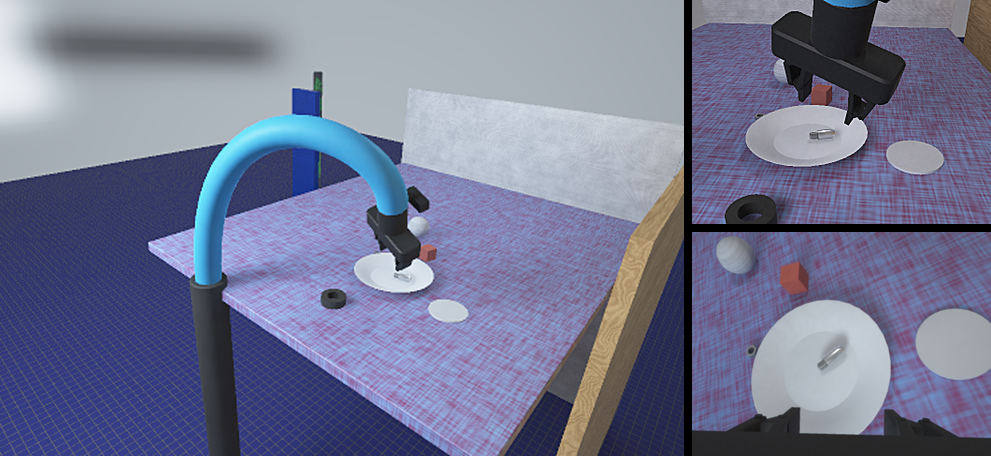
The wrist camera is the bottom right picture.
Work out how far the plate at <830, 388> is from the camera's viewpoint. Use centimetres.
~26.4 centimetres

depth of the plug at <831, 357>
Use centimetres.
~26.0 centimetres

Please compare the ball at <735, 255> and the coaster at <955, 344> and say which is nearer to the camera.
the coaster

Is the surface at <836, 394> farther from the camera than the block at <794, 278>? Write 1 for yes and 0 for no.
0

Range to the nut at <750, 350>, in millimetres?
~327 millimetres

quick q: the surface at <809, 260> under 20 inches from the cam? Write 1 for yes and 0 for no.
1

